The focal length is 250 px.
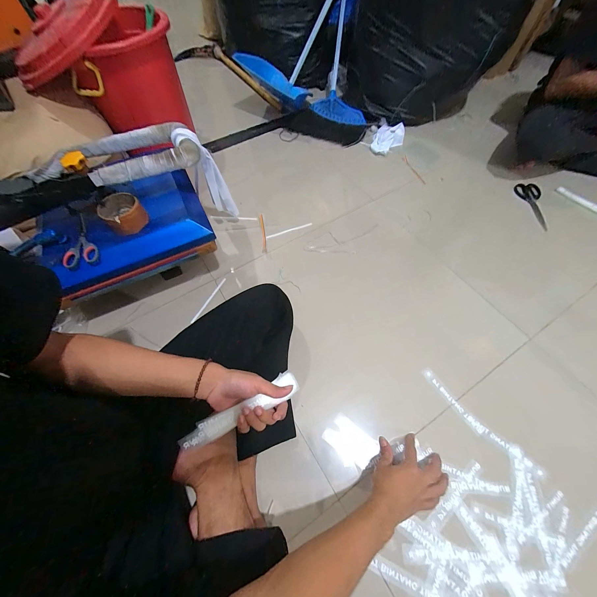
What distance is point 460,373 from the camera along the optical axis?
58.9 centimetres

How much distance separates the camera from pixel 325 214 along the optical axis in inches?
37.75

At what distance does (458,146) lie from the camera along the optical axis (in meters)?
0.935

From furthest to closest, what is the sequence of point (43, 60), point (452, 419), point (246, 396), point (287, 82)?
point (287, 82) → point (43, 60) → point (452, 419) → point (246, 396)

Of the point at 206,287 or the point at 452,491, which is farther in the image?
the point at 206,287

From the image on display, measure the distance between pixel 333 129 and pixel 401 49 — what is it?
335 mm

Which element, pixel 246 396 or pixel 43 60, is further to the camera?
pixel 43 60

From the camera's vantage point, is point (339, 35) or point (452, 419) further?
point (339, 35)

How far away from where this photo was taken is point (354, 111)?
3.378ft

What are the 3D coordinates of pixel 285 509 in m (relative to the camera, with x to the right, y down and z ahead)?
(-0.024, 0.404, 0.480)

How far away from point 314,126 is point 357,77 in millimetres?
279

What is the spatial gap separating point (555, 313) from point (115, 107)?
5.053 feet

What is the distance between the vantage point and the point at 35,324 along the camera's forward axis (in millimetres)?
466

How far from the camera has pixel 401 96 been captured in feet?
3.271

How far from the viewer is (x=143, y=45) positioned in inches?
30.82

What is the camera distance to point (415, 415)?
555 mm

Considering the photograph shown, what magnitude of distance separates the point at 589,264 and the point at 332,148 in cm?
90.6

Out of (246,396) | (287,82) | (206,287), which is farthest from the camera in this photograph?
(287,82)

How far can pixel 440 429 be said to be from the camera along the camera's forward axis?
1.756 ft

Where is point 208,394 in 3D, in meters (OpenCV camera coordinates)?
(-0.147, 0.156, 0.408)

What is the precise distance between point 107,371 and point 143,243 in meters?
0.317

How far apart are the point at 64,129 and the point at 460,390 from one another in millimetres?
1316

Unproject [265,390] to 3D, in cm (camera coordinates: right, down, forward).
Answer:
(-5.4, 14.9, 40.6)
